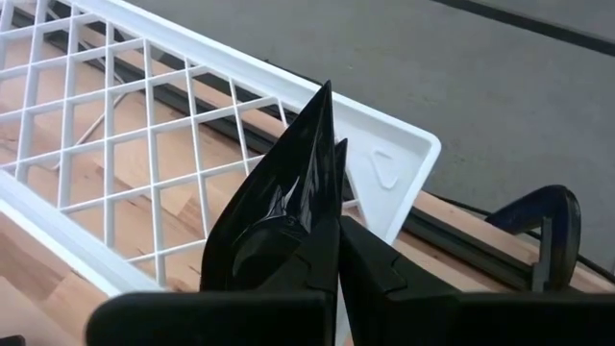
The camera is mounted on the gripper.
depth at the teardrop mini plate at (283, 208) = 12.6 cm
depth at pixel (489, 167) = 105.0 cm
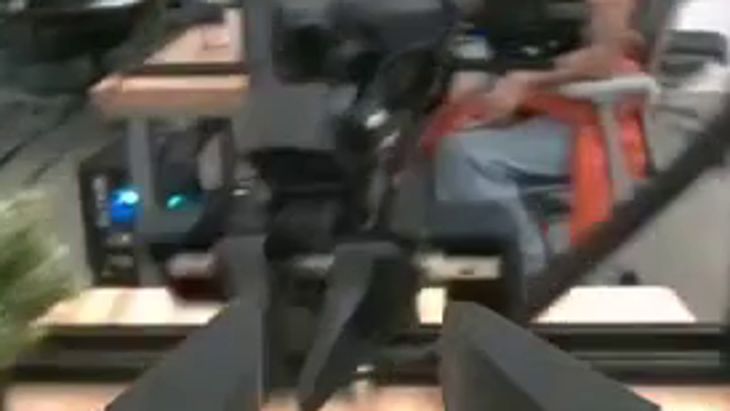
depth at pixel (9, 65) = 401.5 cm
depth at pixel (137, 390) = 7.8 cm
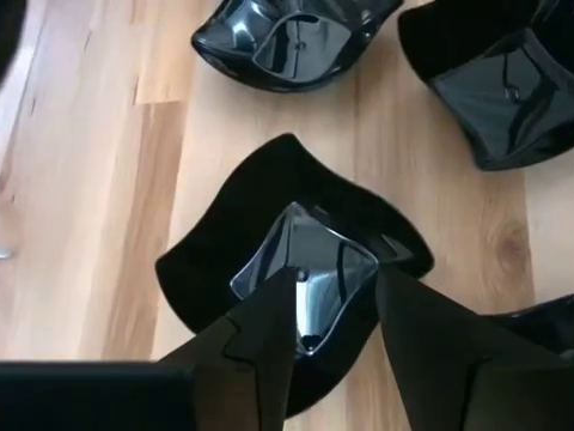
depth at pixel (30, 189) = 25.0 cm
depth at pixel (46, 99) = 26.8 cm
